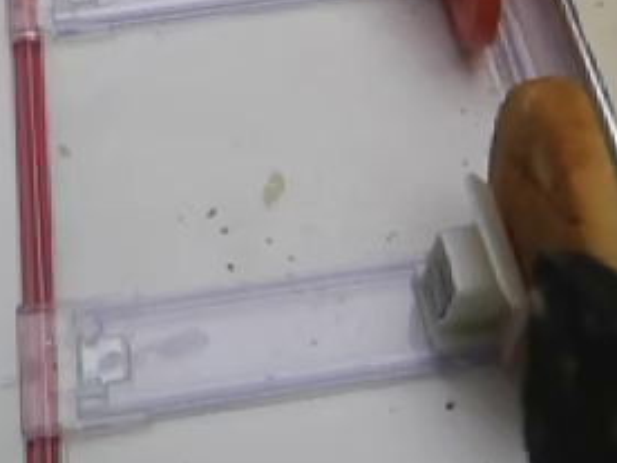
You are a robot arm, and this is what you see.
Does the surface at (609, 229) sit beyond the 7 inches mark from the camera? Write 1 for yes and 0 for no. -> 1
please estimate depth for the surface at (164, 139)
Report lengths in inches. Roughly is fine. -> 14
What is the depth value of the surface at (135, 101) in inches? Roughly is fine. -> 15
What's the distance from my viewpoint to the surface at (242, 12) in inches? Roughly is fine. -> 15
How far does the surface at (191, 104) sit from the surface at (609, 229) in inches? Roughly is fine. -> 6
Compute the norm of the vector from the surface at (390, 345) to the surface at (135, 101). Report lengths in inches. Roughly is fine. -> 5
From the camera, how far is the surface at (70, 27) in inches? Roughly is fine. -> 15
